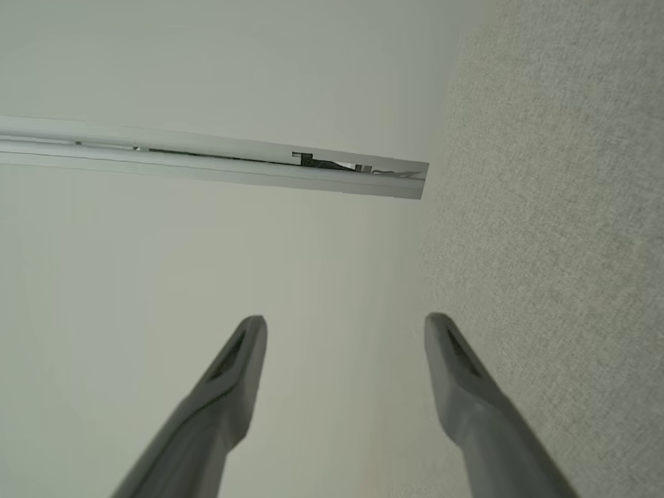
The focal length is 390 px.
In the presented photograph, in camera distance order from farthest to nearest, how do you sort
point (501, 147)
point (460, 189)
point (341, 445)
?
point (341, 445) > point (460, 189) > point (501, 147)

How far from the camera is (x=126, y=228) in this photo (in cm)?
70.4

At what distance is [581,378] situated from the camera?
6.13 inches

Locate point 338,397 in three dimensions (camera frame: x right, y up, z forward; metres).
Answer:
(0.015, -0.334, 0.858)

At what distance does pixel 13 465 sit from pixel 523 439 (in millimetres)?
1185

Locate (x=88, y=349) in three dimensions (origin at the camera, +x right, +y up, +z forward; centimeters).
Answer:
(-48.0, -19.8, 76.9)

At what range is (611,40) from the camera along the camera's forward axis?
0.172 meters

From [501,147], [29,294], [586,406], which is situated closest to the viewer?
[586,406]

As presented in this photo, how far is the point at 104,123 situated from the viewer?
65.1 cm

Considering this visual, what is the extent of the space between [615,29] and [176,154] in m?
0.635

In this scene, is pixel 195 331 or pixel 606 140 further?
pixel 195 331

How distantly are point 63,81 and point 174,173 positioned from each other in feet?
0.659

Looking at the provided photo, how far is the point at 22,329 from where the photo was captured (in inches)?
29.23

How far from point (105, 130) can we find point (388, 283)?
547mm

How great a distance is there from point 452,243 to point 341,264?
463 millimetres

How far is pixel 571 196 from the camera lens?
0.590ft

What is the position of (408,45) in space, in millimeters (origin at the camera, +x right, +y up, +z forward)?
(118, 312, 636)

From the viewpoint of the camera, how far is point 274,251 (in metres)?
0.741

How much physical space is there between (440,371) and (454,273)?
214 millimetres

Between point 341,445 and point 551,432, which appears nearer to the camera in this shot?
point 551,432

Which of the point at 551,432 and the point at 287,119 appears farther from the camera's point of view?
the point at 287,119

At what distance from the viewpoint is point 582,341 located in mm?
159

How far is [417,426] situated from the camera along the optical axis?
317mm
